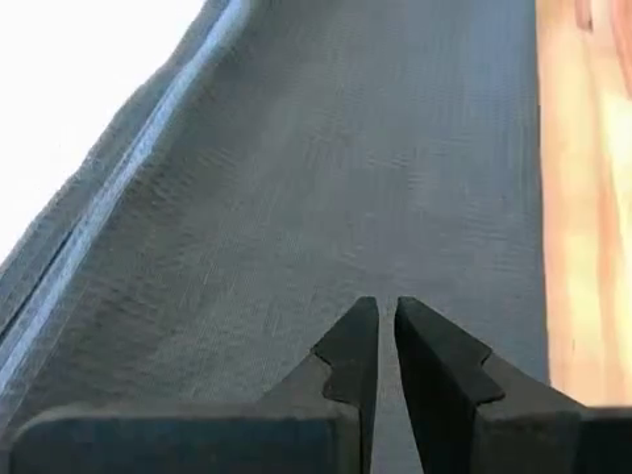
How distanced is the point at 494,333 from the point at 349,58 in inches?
6.30

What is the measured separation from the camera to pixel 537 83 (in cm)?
25.1

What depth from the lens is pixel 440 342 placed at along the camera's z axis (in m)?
0.076

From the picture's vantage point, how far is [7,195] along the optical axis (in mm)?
159

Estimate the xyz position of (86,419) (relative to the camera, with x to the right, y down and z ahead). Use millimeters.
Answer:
(-19, 15, 36)

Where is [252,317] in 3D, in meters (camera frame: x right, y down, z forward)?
(-0.022, 0.028, 0.150)

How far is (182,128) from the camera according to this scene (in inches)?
7.34

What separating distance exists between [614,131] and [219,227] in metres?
0.236

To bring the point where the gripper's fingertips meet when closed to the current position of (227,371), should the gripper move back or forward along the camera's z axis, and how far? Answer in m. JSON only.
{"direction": "forward", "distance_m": 0.033}

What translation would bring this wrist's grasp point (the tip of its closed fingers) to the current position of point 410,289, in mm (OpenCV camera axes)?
(19, 1, 59)

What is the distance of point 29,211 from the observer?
0.517 feet

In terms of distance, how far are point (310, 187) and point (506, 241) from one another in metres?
0.092

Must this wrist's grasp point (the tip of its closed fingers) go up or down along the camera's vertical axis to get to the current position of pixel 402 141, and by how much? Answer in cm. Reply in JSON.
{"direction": "up", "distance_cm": 6.7}

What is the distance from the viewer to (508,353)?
0.159 m

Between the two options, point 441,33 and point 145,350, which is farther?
point 441,33

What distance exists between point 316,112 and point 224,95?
44 mm

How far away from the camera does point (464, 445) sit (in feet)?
0.195

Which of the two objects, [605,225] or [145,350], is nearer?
[145,350]

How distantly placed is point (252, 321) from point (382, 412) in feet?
0.178

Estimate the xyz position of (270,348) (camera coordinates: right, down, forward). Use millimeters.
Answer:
(-15, 38, 147)

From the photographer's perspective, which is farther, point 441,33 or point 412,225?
point 441,33

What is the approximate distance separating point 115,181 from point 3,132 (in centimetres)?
4.8

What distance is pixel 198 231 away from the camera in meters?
0.163

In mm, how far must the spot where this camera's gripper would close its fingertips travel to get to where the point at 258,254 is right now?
69

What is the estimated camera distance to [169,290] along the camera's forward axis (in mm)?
150
